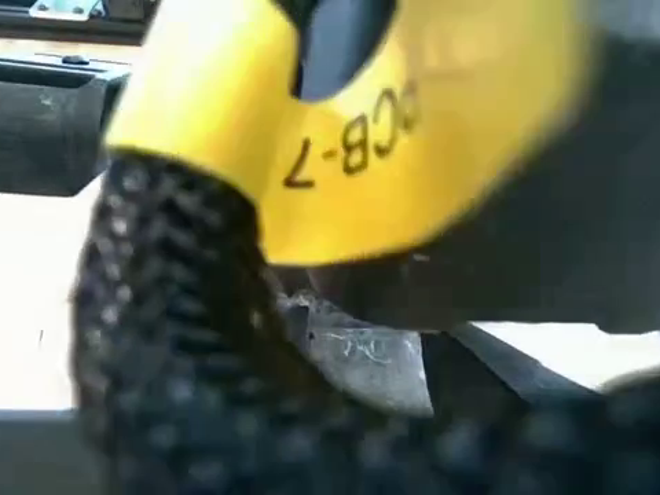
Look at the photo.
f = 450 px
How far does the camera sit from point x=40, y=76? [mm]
81 mm

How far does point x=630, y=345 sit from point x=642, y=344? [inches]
0.3 in

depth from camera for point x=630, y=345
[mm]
258 mm

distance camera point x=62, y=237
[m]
0.258 m

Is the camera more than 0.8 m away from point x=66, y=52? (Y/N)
N

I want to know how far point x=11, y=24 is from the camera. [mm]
404 mm

